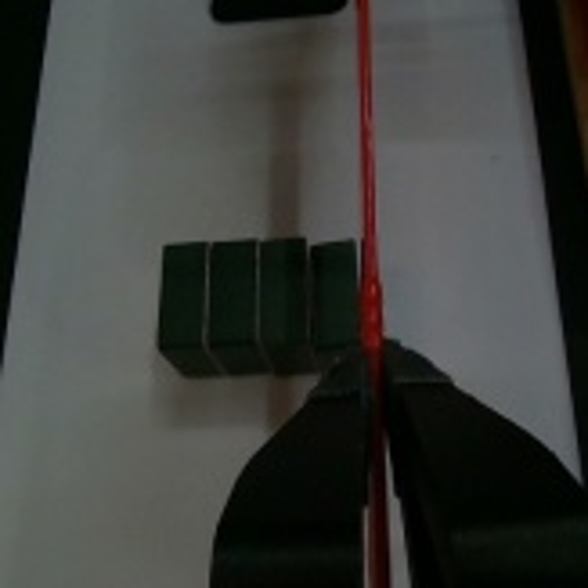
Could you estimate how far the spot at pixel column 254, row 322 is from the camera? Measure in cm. 22.2 cm
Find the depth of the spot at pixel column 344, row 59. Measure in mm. 289 mm
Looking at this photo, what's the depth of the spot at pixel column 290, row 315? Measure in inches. 8.7 in
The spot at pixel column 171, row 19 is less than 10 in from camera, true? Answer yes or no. no
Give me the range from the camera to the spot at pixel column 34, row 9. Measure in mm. 322 mm
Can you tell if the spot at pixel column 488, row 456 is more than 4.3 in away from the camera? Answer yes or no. no
